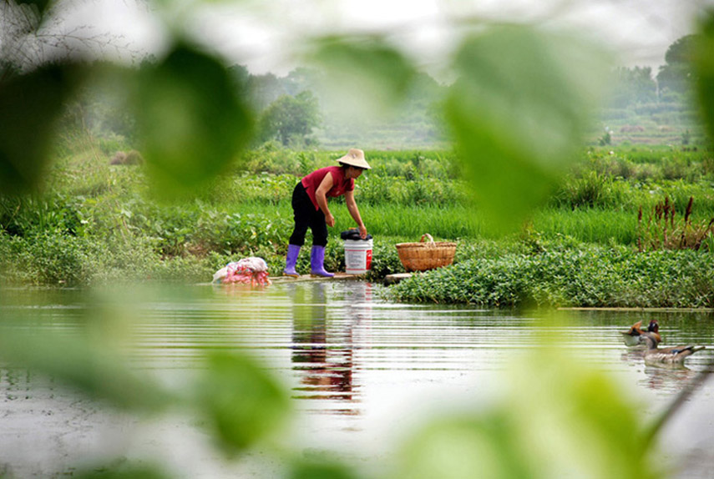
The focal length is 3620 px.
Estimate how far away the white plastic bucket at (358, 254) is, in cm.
3887.2
